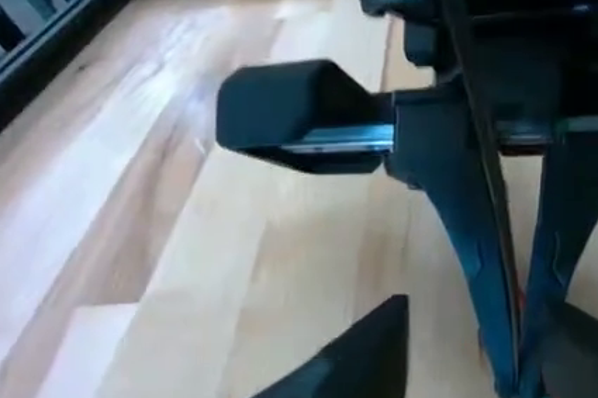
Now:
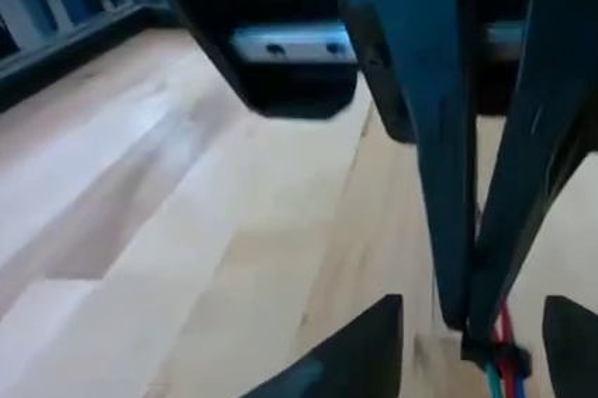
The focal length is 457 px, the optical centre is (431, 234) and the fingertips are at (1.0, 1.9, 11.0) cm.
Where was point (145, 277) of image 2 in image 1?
[184, 293]
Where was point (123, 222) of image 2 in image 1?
[149, 233]
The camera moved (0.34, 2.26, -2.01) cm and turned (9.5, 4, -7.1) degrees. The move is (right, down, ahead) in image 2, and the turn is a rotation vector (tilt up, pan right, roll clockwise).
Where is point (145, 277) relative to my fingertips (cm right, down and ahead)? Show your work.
Match in image 1: (184, 293)
Lens distortion: small
Corrected for the turn = (184, 293) rotated by (-9.5, -4, 7.1) degrees = (122, 341)
Shift in y = 341 - 277 = 64 px
Pixels from centre = 341 - 234 = 107 px
Depth = (focal length * move down - pixels from centre * move ahead) / shift = (457 * 2.26 - 107 * (-2.01)) / 64 = (1032.82 - (-215.07)) / 64 = 1247.89 / 64 = 19.5 cm
Right of the camera ≈ -12.4 cm
Down from the camera ≈ 1.9 cm
From the fingertips = (right, down, depth) - fingertips = (-12.4, 1.9, 19.5) - (1.0, 1.9, 11.0) = (-13.4, 0.0, 8.5) cm
Between the fingers? no
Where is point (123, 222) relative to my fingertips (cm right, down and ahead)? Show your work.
Match in image 1: (149, 233)
Lens distortion: small
Corrected for the turn = (149, 233) rotated by (-9.5, -4, 7.1) degrees = (98, 272)
Shift in y = 272 - 222 = 50 px
Pixels from centre = 272 - 234 = 38 px
Depth = (focal length * move down - pixels from centre * move ahead) / shift = (457 * 2.26 - 38 * (-2.01)) / 50 = (1032.82 - (-76.38)) / 50 = 1109.2 / 50 = 22.2 cm
Right of the camera ≈ -15.2 cm
Down from the camera ≈ -0.6 cm
From the fingertips = (right, down, depth) - fingertips = (-15.2, -0.6, 22.2) - (1.0, 1.9, 11.0) = (-16.2, -2.5, 11.2) cm
Between the fingers? no
